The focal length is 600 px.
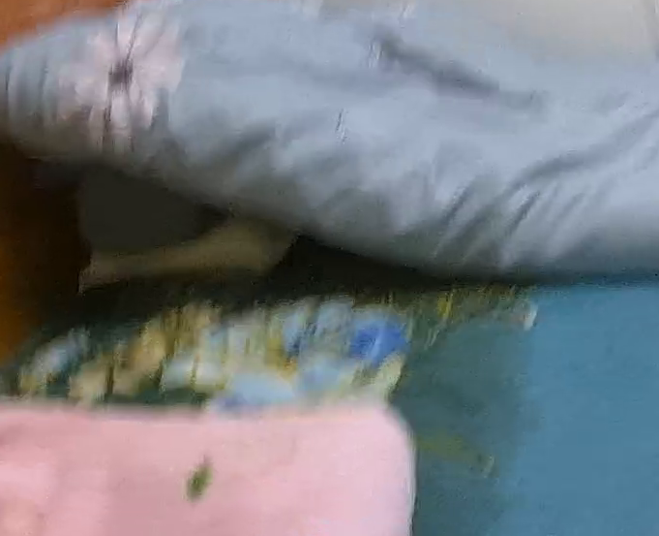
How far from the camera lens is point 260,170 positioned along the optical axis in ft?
1.607

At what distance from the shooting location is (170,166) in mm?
507

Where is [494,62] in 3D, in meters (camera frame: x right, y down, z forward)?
(0.265, -0.342, 0.904)

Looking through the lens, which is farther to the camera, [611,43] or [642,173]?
[611,43]

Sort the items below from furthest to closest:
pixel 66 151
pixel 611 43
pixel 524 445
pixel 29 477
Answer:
pixel 611 43
pixel 66 151
pixel 524 445
pixel 29 477

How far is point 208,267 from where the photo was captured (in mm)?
615

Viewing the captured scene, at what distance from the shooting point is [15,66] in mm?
527

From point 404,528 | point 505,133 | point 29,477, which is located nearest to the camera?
point 404,528

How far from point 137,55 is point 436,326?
0.381 meters

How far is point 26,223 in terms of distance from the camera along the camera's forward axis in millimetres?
638

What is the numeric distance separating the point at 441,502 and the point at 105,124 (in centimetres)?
42.5

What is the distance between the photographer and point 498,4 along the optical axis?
1495mm

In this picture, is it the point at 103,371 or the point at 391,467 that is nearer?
the point at 391,467

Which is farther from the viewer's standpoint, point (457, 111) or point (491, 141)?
point (457, 111)

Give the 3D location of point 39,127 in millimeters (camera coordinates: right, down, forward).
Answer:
(-274, -151, 523)

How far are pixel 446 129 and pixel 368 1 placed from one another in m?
1.204

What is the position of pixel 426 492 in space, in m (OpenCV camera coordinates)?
(0.051, 0.112, 0.284)

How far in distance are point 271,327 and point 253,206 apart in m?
0.107

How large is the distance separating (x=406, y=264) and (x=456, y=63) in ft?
1.248

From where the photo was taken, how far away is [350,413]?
26.4 centimetres

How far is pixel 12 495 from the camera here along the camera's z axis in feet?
0.732

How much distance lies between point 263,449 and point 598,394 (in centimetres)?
20.9

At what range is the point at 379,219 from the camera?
18.84 inches
